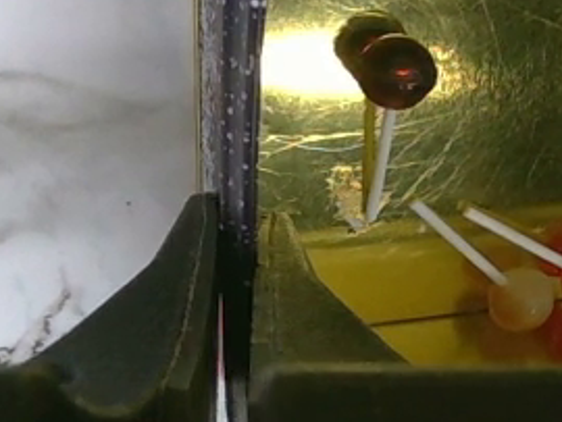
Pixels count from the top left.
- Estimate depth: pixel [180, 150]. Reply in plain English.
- The range from the camera to pixel [180, 150] is 16.4 cm.
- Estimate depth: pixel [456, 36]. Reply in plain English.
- The range from the camera to pixel [456, 36] is 15.9 cm.
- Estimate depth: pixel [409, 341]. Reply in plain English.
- The range from the camera to pixel [409, 341] is 18.1 cm.
